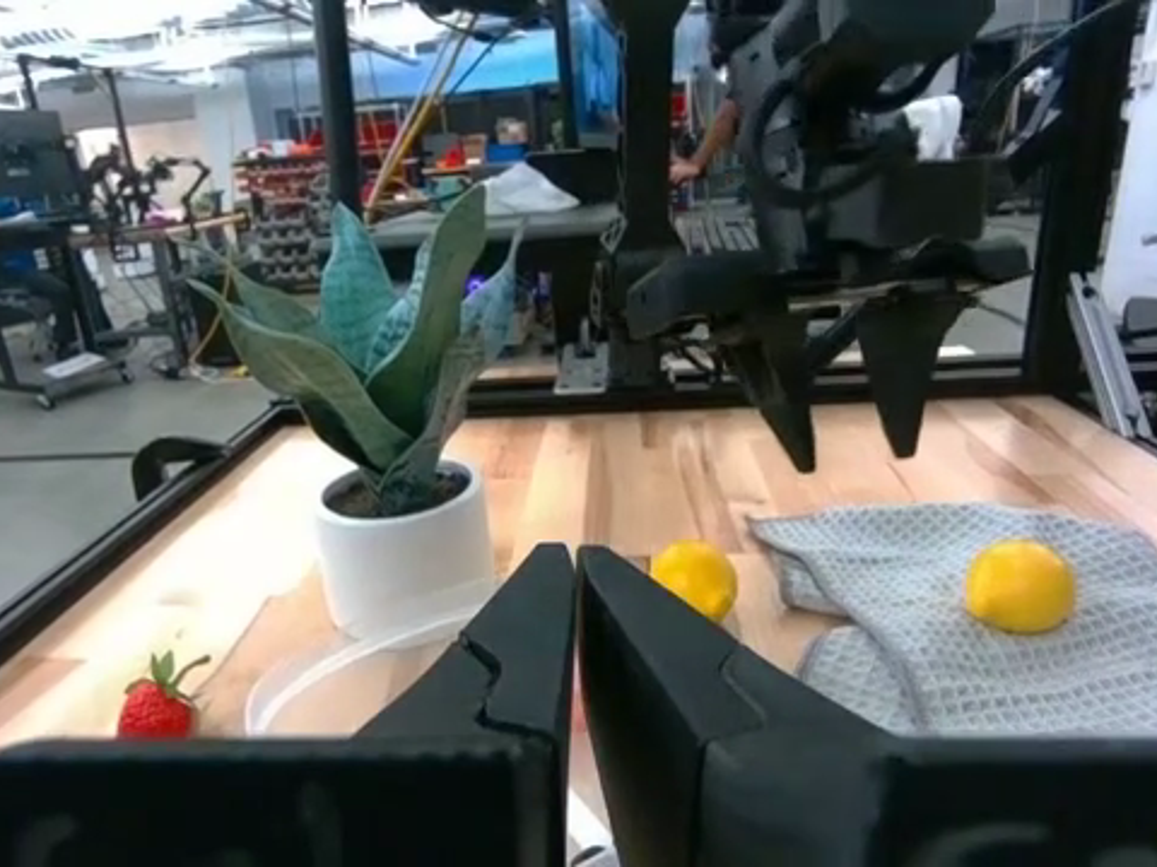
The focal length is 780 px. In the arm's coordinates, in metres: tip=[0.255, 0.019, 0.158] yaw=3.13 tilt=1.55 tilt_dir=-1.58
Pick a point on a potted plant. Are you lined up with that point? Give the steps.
Potted plant: at (379, 360)
Where the gripper would land if lowered vertically: below the picture
Error right in the picture: about -0.077 m
Error up in the picture: about 0.291 m
Picture right, in the arm's axes = (cos(yaw), sin(yaw)) = (cos(3.13), sin(3.13)) = (-1.000, 0.012)
Picture up, in the arm's axes = (-sin(yaw), cos(yaw)) = (-0.012, -1.000)
Move = error right * picture right + error up * picture up = -0.077 * (-1.000, 0.012) + 0.291 * (-0.012, -1.000) = (0.074, -0.292) m
Target = tip + move = (0.255, 0.019) + (0.074, -0.292) = (0.329, -0.273) m
Distance to move = sqrt(0.074^2 + (-0.292)^2) = 0.301 m
Lined up (within 0.02 m)? 0.301 >= 0.02, so no
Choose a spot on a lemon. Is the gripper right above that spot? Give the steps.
Lemon: at (1020, 586)
Where the gripper would land if lowered vertically: below the picture
Error right in the picture: about 0.212 m
Error up in the picture: about 0.209 m
Picture right, in the arm's axes = (cos(yaw), sin(yaw)) = (cos(3.13), sin(3.13)) = (-1.000, 0.012)
Picture up, in the arm's axes = (-sin(yaw), cos(yaw)) = (-0.012, -1.000)
Move = error right * picture right + error up * picture up = 0.212 * (-1.000, 0.012) + 0.209 * (-0.012, -1.000) = (-0.215, -0.206) m
Target = tip + move = (0.255, 0.019) + (-0.215, -0.206) = (0.040, -0.187) m
Distance to move = sqrt((-0.215)^2 + (-0.206)^2) = 0.298 m
Lined up (within 0.02 m)? 0.298 >= 0.02, so no
